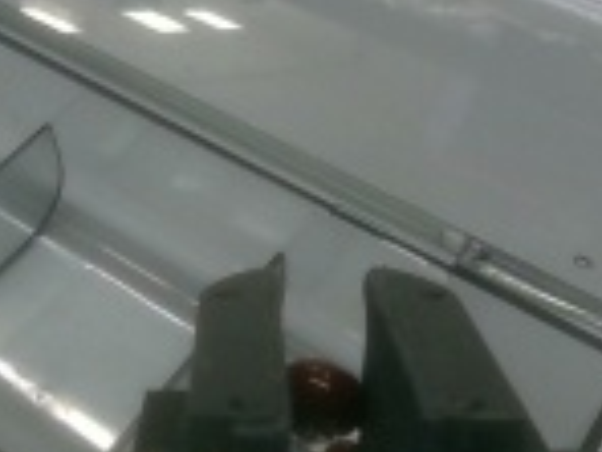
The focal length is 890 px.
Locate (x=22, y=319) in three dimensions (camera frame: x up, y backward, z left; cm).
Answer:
(-2.0, -18.0, 5.8)

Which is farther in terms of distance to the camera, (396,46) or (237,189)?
(396,46)

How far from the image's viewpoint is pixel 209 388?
3.06 inches

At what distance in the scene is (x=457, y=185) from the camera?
0.208 metres

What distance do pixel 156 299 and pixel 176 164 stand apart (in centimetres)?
3.2

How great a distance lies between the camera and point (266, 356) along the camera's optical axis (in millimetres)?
85

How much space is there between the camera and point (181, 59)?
0.756ft

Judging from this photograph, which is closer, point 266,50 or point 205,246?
point 205,246

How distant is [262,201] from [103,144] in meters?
0.042

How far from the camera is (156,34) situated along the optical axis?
236 millimetres

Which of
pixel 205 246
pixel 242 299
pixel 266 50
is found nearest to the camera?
pixel 242 299

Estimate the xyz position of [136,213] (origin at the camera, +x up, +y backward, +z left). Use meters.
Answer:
(0.003, -0.194, 0.037)

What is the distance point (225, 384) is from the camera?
7.8 cm

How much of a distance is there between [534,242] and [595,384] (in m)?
0.066

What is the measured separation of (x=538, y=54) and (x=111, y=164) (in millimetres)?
117

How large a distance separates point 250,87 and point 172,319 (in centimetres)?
7.1

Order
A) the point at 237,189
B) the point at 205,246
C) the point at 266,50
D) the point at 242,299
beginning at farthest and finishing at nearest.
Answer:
1. the point at 266,50
2. the point at 205,246
3. the point at 237,189
4. the point at 242,299

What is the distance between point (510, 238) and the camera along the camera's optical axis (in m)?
0.198

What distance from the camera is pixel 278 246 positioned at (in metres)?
0.168

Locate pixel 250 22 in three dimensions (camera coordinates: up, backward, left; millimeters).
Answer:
(54, -240, 14)

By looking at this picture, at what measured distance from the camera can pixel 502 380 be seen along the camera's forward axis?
81 millimetres

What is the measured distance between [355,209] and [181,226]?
54 mm

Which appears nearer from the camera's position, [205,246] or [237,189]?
[237,189]
